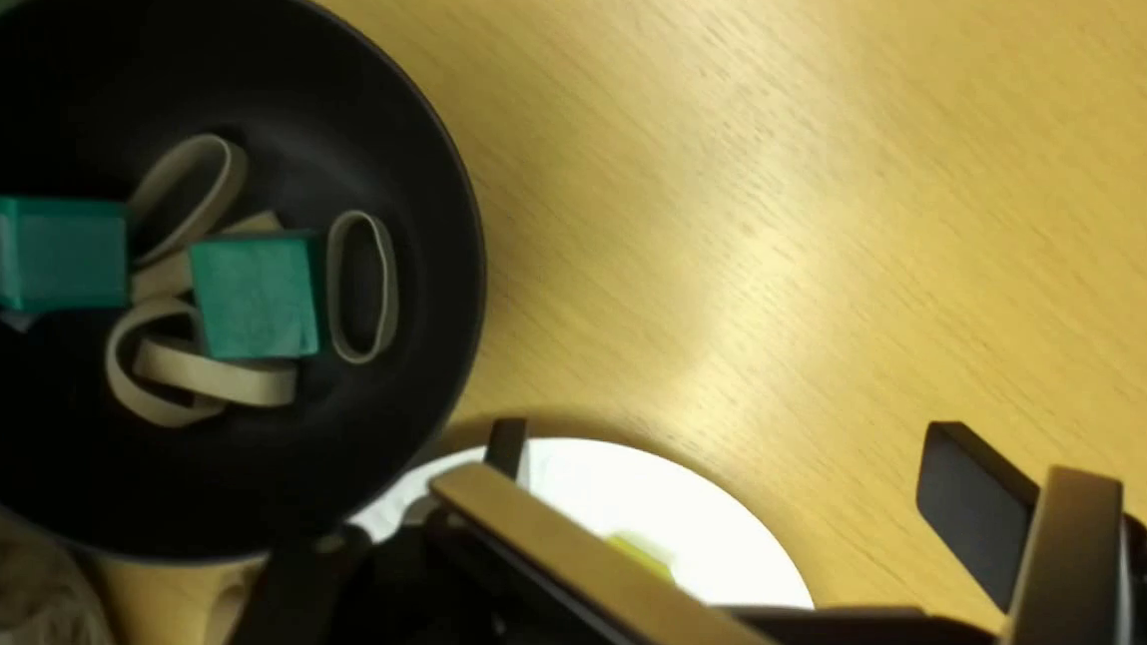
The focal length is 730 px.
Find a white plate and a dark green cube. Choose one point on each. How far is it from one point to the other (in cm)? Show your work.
White plate: at (624, 493), depth ≈ 27.2 cm
Dark green cube: at (256, 271), depth ≈ 23.9 cm
Difference in the image plane ≈ 14.5 cm
Depth difference = 27.2 - 23.9 = 3.3 cm
Straight-line distance = √(difference in the image plane² + depth difference²) = √(14.5² + 3.3²) = 14.9 cm
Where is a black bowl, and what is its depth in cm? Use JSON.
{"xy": [128, 64], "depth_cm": 22.7}
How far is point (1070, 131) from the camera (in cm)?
28.5
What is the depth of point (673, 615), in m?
0.083
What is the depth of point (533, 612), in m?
0.090
